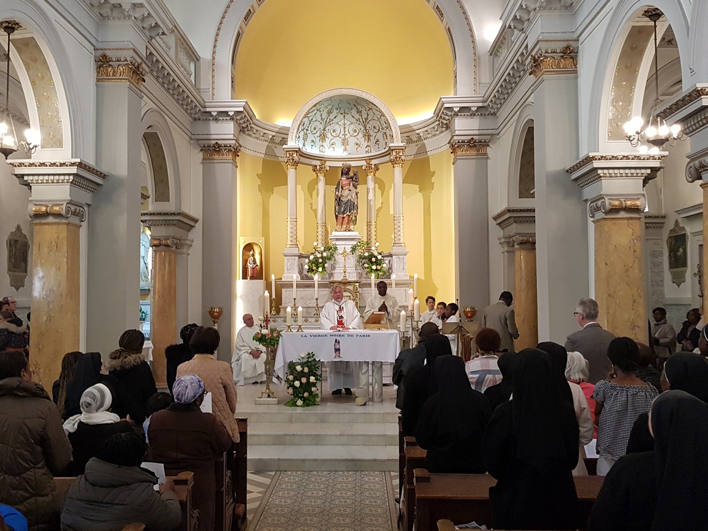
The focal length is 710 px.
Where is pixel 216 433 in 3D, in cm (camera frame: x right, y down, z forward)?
(-91, 111, 469)

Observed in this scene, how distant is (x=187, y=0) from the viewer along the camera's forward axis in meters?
15.5

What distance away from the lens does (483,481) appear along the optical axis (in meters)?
4.60

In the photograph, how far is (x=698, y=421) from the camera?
243cm

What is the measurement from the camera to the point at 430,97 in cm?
1842

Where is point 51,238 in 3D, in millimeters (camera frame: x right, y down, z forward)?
(-4082, -365, 9421)

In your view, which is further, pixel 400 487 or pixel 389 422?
pixel 389 422

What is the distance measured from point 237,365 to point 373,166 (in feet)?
22.7

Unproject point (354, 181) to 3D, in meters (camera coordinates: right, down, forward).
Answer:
(0.00, -2.17, 18.22)

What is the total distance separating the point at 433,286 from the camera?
731 inches

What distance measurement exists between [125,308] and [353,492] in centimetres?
455

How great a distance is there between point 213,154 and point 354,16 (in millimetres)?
5838

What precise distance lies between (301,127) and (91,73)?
28.0 feet

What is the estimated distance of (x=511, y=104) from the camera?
1354 centimetres

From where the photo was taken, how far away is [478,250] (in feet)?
51.2

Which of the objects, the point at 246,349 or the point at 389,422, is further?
the point at 246,349

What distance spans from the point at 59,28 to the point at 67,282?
332 centimetres

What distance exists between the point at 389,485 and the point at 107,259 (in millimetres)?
5244

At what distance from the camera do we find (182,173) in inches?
577

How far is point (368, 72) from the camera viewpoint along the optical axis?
19.2 meters

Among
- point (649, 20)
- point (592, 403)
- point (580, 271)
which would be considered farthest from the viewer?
point (580, 271)

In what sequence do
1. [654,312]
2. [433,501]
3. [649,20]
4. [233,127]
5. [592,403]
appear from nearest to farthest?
[433,501], [592,403], [649,20], [654,312], [233,127]
